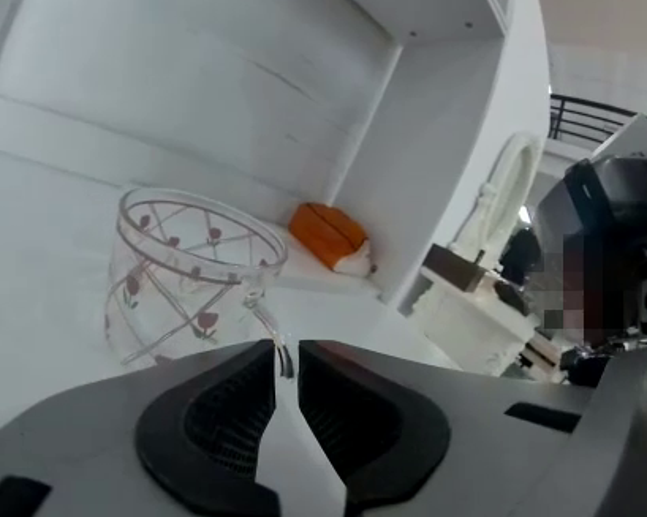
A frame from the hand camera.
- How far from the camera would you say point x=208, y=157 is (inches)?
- The camera is 13.5 inches from point x=208, y=157.
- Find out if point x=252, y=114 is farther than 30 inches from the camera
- No.
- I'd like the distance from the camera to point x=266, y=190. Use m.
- Approximately 0.422 metres.
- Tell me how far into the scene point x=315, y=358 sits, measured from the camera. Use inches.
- 3.8 inches or so.
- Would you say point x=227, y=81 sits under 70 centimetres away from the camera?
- Yes.
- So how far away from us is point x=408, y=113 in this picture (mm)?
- Somewhere near 390 millimetres.
